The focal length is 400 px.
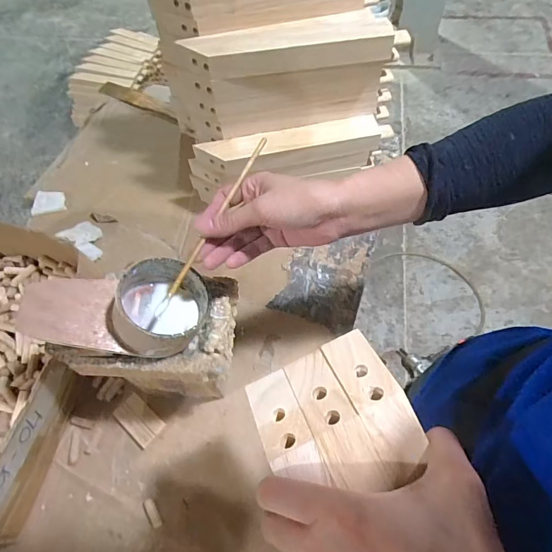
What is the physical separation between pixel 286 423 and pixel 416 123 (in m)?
2.05

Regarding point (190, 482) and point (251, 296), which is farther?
point (251, 296)

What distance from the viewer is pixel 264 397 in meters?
0.27

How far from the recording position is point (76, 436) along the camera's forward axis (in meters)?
0.50

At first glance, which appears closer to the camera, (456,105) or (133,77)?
(133,77)

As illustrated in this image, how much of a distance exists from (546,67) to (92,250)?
2637 millimetres

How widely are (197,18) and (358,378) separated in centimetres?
51.2

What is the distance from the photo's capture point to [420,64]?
2142 millimetres

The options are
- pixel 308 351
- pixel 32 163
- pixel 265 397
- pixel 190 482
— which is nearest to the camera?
pixel 265 397

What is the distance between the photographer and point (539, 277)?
1509mm

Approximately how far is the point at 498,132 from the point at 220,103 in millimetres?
353

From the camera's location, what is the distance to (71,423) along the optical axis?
1.651 feet

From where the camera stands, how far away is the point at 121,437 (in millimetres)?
499

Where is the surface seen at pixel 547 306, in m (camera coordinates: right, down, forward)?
(0.988, 0.112, 1.456)

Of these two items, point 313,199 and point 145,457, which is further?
point 145,457

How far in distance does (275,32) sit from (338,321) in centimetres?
39.1

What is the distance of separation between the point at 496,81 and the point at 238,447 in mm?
2461

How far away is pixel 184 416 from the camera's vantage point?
511mm

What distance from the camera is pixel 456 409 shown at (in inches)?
15.24

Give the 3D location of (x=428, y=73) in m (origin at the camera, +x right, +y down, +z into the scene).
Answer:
(0.815, -1.088, 2.144)

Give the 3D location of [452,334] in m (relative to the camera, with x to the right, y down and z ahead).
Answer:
(0.617, 0.206, 1.401)

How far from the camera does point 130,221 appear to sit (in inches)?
26.67

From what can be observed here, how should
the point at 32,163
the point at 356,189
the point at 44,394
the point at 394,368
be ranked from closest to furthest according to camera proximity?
the point at 356,189 < the point at 44,394 < the point at 394,368 < the point at 32,163
